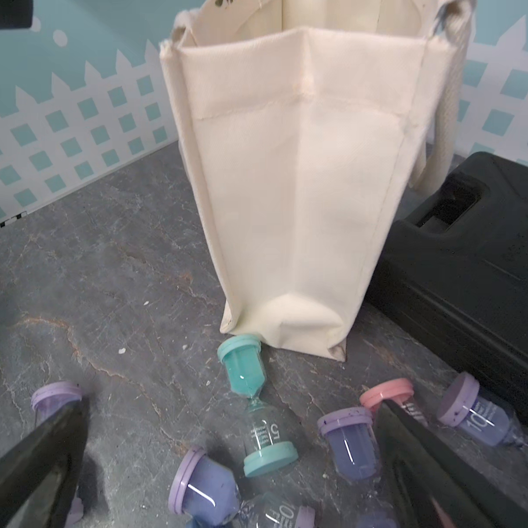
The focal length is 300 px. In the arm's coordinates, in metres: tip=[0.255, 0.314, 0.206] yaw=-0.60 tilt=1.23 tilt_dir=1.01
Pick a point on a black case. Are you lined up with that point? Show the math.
Black case: pixel (518, 272)
Going straight down, the gripper lands at: (262, 501)
Error right in the picture ≈ 0.236 m
Error up in the picture ≈ 0.141 m
Picture right, in the arm's axes = (cos(yaw), sin(yaw)) = (cos(-0.60), sin(-0.60)) = (0.825, -0.565)
Picture up, in the arm's axes = (-sin(yaw), cos(yaw)) = (0.565, 0.825)
Move = error right × picture right + error up × picture up = 0.236 × (0.825, -0.565) + 0.141 × (0.565, 0.825) = (0.274, -0.017) m
Goal = tip + move = (0.255, 0.314) + (0.274, -0.017) = (0.529, 0.297) m
Length of the move = √(0.274² + (-0.017)²) = 0.275 m
Lined up (within 0.02 m)? 0.275 ≥ 0.02, so no
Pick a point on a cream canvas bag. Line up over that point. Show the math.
Cream canvas bag: pixel (310, 89)
Going straight down, the gripper lands at: (262, 501)
Error right in the picture ≈ 0.044 m
Error up in the picture ≈ 0.129 m
Picture right, in the arm's axes = (cos(yaw), sin(yaw)) = (cos(-0.60), sin(-0.60)) = (0.825, -0.565)
Picture up, in the arm's axes = (-sin(yaw), cos(yaw)) = (0.565, 0.825)
Move = error right × picture right + error up × picture up = 0.044 × (0.825, -0.565) + 0.129 × (0.565, 0.825) = (0.109, 0.082) m
Goal = tip + move = (0.255, 0.314) + (0.109, 0.082) = (0.364, 0.396) m
Length of the move = √(0.109² + 0.082²) = 0.136 m
Already lined up (within 0.02 m)? 0.136 ≥ 0.02, so no
